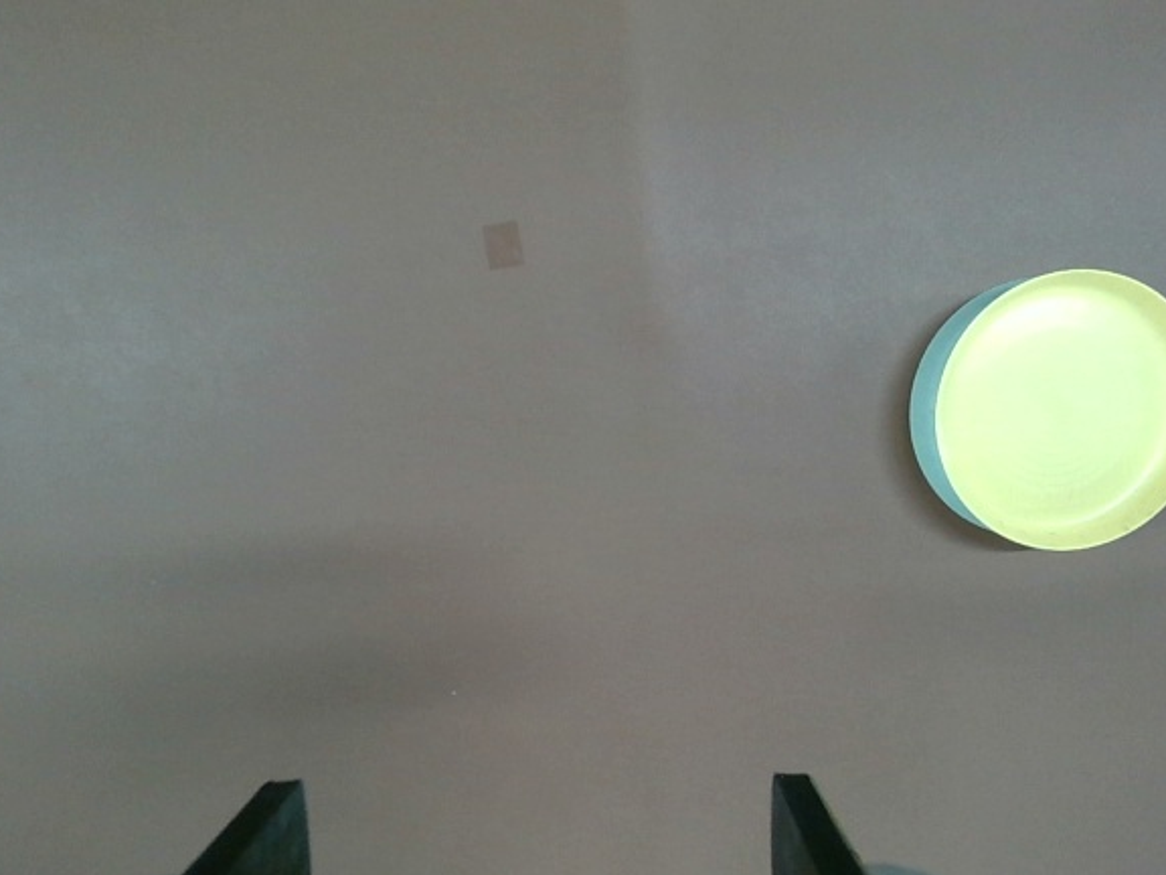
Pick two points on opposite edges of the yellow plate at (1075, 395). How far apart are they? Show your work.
Actual size ≈ 18.5 cm
Edges: (1072, 270), (1072, 547)
Apparent size = 547 − 270 = 277 px
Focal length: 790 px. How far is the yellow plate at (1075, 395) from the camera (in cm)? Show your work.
Distance = focal length × actual size ÷ apparent size = 790 × 18.5 ÷ 277 = 52.8 cm
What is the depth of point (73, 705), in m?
0.566
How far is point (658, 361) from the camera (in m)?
0.539
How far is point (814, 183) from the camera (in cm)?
52.5
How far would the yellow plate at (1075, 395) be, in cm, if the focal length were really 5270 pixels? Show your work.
Distance = focal length × actual size ÷ apparent size = 5270 × 18.5 ÷ 277 = 352.0 cm
